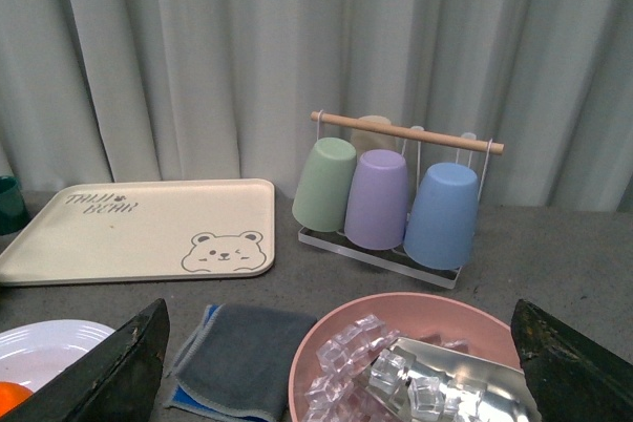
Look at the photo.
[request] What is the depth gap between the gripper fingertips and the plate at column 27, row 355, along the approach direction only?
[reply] The plate at column 27, row 355: 21.4 cm.
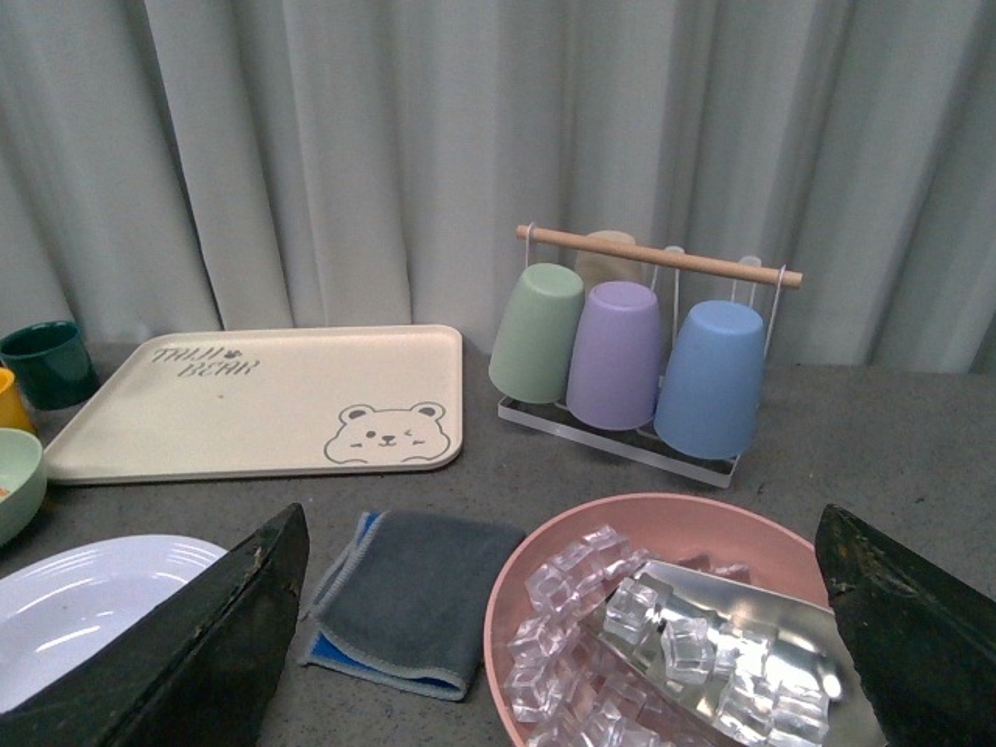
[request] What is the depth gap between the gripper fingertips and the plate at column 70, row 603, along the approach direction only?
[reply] The plate at column 70, row 603: 20.2 cm.
